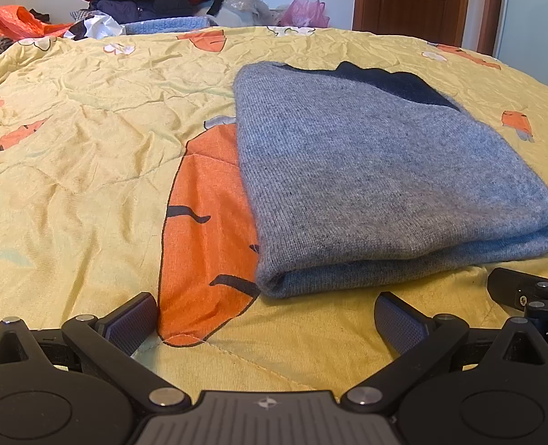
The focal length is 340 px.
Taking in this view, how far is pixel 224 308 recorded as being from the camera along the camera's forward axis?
0.147 m

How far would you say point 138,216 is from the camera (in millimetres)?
189

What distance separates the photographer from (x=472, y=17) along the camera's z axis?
72.88 inches

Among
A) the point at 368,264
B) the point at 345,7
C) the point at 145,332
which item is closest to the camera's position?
the point at 145,332

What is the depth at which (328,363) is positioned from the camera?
0.128 m

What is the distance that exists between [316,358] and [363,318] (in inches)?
1.16

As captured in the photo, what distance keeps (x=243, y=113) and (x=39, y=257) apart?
163 mm

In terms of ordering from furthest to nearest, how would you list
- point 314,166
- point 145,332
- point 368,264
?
point 314,166 > point 368,264 > point 145,332

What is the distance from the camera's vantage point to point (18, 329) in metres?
0.074

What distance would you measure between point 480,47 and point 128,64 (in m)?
1.454

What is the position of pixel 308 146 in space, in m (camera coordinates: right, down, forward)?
(0.020, -0.044, 0.192)

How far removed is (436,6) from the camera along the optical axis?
1892 mm

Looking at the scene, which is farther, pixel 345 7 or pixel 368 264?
pixel 345 7

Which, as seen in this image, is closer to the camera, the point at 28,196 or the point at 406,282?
the point at 406,282

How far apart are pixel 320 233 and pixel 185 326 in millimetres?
71

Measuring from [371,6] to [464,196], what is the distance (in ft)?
7.756

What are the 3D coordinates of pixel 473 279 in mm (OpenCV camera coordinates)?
(107, 31, 156)

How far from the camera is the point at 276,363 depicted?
0.128 m

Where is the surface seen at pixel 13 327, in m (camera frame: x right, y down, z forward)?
(-0.077, 0.032, 0.075)

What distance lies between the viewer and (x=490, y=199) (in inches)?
7.09

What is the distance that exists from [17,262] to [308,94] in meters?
0.224

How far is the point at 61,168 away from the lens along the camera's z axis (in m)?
0.224
